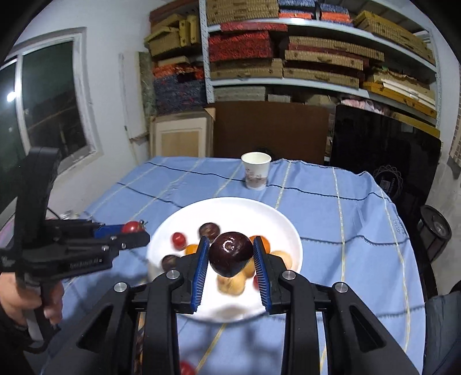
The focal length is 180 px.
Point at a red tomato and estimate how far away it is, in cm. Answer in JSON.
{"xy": [178, 238], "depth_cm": 29.5}
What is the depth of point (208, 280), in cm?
25.5
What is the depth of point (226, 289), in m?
0.22
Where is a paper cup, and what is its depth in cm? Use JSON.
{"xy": [256, 164], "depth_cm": 41.1}
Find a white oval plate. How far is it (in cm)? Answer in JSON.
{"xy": [247, 216], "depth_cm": 35.8}
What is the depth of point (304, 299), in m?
0.06
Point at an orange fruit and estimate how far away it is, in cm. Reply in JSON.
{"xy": [191, 247], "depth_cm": 26.5}
